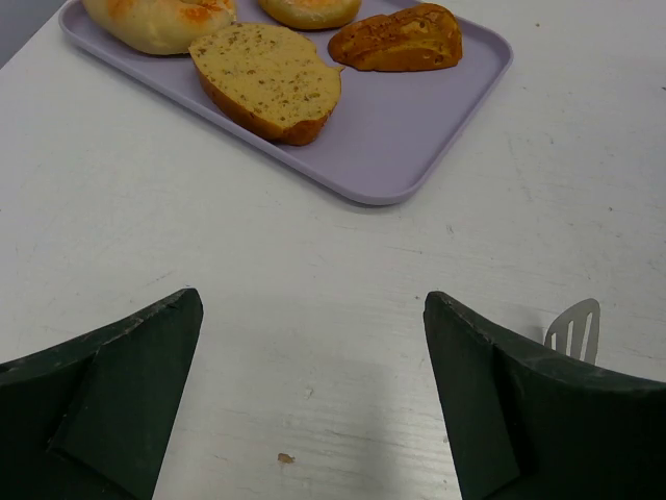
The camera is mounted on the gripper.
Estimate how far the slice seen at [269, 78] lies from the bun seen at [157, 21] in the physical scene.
9.9 centimeters
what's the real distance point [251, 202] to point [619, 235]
22.9 centimeters
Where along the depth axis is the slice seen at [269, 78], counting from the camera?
26.4 centimeters
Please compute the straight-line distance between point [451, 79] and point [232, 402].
28.2 centimeters
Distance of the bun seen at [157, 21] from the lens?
28.6 centimeters
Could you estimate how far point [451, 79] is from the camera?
31.8 centimeters
